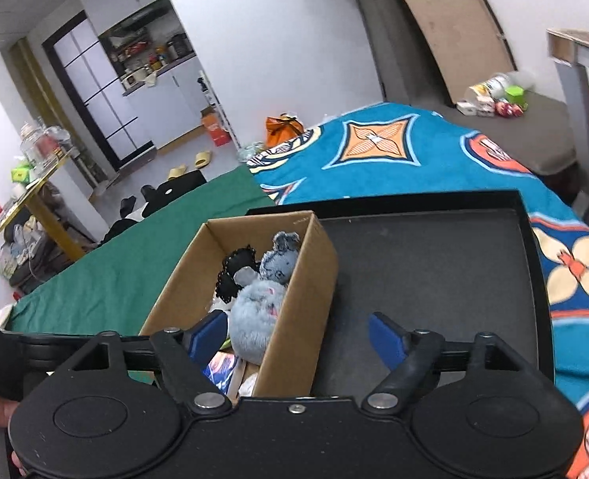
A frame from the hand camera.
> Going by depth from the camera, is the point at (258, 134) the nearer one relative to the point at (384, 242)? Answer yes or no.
no
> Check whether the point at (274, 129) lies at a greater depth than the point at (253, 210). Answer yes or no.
yes
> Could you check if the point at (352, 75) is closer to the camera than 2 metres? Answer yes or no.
yes
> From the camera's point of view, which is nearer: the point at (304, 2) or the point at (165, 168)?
the point at (304, 2)
